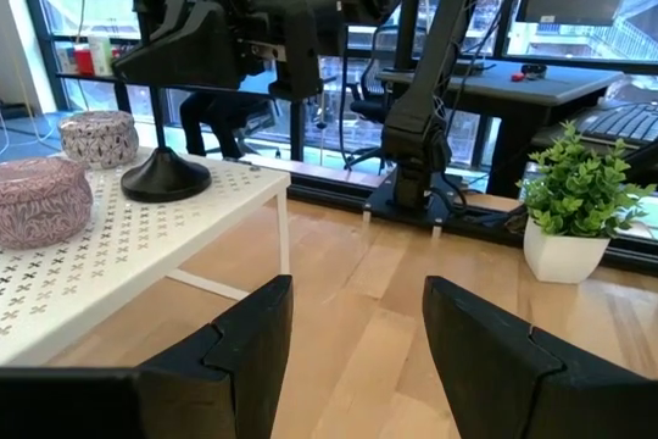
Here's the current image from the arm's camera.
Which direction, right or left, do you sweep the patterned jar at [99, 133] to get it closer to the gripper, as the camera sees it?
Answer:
Right
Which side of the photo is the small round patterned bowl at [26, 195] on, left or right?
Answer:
Left
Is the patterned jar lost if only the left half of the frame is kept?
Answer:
No
